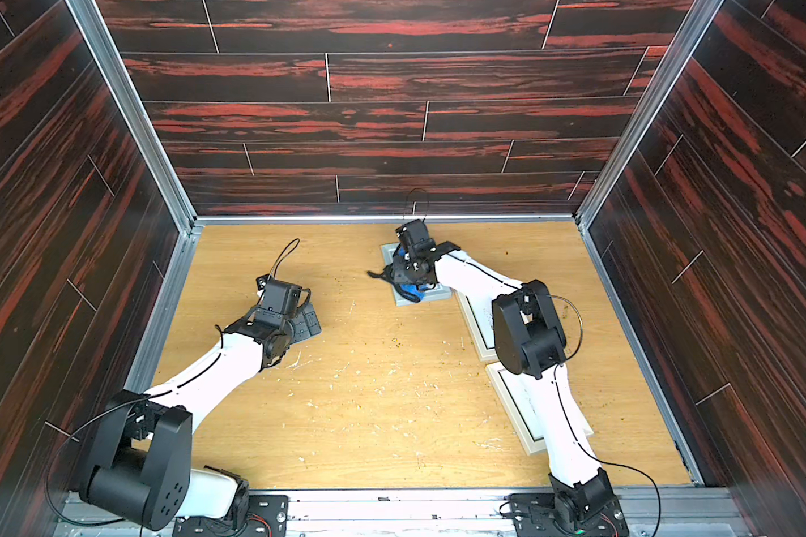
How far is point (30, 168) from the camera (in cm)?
68.8
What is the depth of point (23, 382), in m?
0.672
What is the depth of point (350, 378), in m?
0.926
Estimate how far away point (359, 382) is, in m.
0.918
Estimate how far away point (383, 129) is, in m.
1.014
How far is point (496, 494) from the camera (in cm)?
78.7
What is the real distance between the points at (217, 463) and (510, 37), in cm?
103.5
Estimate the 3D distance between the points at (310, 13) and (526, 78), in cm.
48.2
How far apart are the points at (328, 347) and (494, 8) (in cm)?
79.1
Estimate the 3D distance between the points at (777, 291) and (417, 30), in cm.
78.0
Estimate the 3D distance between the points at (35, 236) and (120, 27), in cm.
46.0
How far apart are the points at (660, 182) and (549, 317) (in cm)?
55.6
